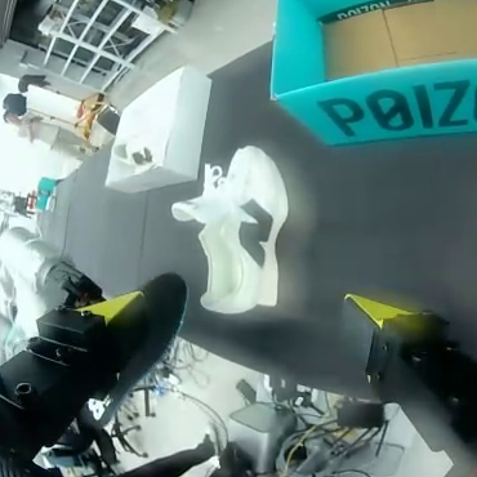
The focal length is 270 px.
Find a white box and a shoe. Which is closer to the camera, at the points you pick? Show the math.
White box: at (166, 103), depth ≈ 70.3 cm
Shoe: at (240, 206), depth ≈ 42.6 cm
Compare the depths: 42.6 < 70.3
Closer to the camera: shoe
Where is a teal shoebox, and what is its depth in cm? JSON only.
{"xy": [427, 35], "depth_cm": 32.7}
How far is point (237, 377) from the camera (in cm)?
133.0
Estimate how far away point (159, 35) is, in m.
3.32
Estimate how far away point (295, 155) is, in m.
0.47
